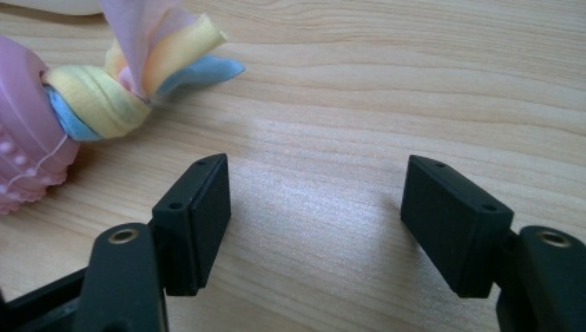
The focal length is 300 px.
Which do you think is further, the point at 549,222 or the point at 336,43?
the point at 336,43

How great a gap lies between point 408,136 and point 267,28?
90mm

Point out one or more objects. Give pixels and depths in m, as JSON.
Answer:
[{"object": "ball toy", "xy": [26, 139], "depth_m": 0.084}]

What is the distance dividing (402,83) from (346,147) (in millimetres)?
45

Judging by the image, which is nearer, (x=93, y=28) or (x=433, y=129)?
(x=433, y=129)

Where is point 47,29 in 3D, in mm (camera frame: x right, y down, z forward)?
(-125, -70, 153)

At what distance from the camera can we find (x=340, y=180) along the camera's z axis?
0.113 metres

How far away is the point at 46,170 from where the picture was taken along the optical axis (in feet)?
0.302

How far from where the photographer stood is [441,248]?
7.6 centimetres

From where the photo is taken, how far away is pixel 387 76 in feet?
0.454

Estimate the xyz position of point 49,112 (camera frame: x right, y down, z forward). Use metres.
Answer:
(-0.071, -0.016, 0.087)

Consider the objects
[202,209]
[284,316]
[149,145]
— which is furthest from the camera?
[149,145]

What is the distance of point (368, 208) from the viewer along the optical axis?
0.108m

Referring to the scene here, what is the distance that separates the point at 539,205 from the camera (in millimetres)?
108

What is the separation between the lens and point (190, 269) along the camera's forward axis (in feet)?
0.211

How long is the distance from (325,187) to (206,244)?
0.053m

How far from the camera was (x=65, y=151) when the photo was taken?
0.095m

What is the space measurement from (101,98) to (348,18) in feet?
0.409
